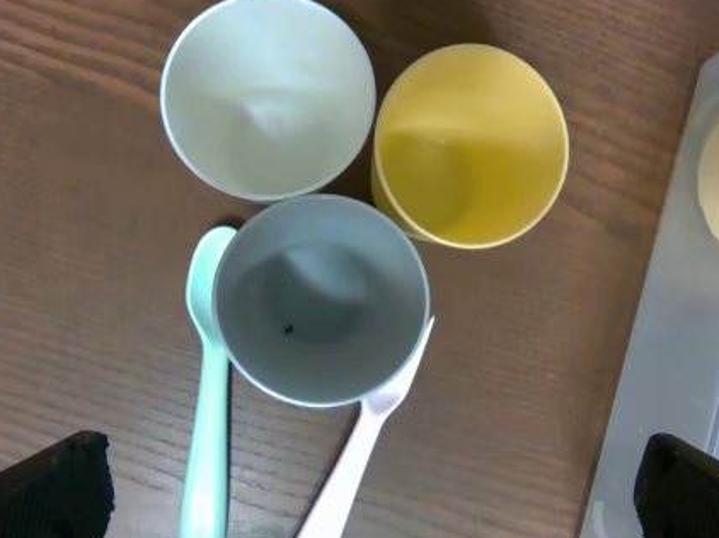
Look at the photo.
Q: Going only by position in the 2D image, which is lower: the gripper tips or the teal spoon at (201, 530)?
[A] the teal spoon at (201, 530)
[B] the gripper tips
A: [A] the teal spoon at (201, 530)
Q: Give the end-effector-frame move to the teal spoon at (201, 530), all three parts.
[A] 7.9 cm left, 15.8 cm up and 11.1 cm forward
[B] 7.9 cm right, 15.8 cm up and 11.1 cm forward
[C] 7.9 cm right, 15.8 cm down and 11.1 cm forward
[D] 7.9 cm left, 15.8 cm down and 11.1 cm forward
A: [D] 7.9 cm left, 15.8 cm down and 11.1 cm forward
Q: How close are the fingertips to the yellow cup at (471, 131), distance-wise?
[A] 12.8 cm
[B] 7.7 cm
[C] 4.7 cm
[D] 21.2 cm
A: [D] 21.2 cm
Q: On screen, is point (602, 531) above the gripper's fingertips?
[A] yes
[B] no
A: [B] no
